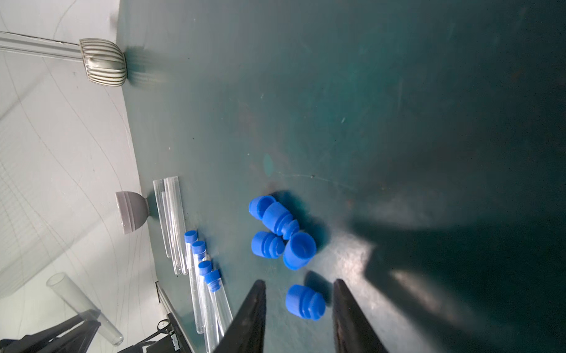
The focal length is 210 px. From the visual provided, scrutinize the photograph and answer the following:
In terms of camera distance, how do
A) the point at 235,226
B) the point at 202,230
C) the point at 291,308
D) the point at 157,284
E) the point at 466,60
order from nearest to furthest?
the point at 466,60 → the point at 291,308 → the point at 235,226 → the point at 202,230 → the point at 157,284

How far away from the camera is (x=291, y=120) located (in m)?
0.12

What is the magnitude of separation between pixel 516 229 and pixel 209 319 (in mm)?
332

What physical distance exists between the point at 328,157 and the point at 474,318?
0.255 feet

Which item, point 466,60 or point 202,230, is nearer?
point 466,60

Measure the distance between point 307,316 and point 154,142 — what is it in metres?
0.45

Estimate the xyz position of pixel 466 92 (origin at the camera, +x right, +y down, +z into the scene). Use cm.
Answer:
(5.6, -2.4, 6.1)

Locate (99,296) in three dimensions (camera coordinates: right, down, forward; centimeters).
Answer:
(-56.2, 34.4, 68.0)

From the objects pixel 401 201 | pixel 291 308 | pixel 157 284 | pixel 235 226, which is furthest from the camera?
pixel 157 284

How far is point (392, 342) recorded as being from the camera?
0.09 metres

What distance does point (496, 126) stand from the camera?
57 millimetres

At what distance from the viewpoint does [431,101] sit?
68 mm

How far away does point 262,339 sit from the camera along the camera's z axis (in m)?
0.09

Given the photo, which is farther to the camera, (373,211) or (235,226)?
(235,226)

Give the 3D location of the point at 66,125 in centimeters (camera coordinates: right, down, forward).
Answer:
(-61.8, -13.5, 63.4)

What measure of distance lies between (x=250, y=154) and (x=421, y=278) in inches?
4.97

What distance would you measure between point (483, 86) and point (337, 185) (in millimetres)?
62

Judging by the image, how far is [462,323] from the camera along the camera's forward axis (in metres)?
0.07

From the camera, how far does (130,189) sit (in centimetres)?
71.9

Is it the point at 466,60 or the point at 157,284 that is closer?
the point at 466,60

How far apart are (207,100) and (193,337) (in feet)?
1.41

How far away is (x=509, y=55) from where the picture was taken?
0.05 metres

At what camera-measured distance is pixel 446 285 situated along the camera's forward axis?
0.07 m
